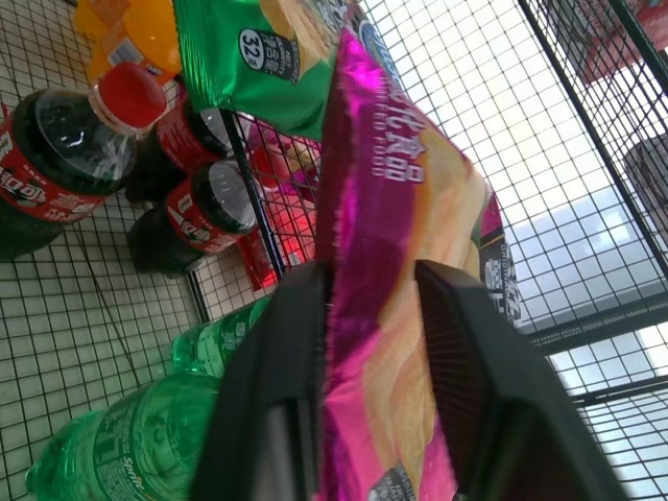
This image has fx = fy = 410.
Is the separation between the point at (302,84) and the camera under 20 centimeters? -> yes
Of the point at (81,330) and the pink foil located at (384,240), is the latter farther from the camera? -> no
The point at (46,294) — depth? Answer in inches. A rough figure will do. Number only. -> 11
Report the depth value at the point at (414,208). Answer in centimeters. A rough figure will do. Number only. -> 11
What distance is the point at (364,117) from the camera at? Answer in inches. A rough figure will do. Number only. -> 4
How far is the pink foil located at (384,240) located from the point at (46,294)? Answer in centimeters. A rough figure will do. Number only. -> 27
